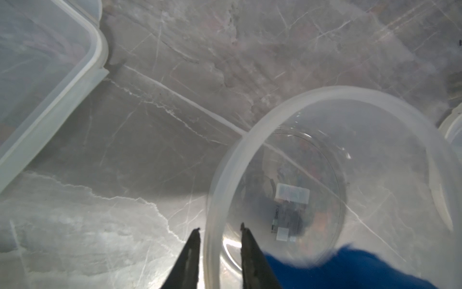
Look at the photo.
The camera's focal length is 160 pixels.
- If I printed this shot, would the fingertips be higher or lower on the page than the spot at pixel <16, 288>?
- higher
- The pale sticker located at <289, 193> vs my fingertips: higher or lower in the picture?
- higher
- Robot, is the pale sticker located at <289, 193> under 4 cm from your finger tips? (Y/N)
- N
